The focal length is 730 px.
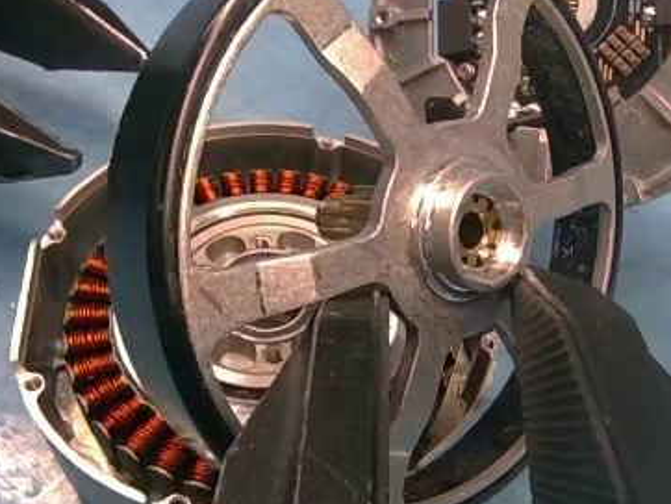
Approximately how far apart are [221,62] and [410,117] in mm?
27

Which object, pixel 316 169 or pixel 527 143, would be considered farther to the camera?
pixel 316 169

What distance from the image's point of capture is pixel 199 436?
0.088m

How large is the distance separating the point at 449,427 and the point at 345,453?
60 mm

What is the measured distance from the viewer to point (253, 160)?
0.173 m

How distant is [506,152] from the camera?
0.106 m

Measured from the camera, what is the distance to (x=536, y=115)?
13.4 cm

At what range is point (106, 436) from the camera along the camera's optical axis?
5.19 inches

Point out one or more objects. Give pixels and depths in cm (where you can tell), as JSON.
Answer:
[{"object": "housing", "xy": [134, 382]}, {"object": "rotor", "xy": [377, 204], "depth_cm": 9.8}]

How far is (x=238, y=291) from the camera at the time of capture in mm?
89

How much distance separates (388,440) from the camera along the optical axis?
0.069 metres

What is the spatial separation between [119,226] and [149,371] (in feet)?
0.058

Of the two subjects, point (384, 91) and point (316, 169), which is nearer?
point (384, 91)

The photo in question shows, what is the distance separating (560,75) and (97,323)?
0.327ft

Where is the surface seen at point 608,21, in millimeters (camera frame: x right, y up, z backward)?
(58, 49, -149)

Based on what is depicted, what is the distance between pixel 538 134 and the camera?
134 mm

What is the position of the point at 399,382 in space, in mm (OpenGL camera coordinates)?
(9, -18, -102)

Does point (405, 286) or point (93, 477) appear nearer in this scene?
point (405, 286)
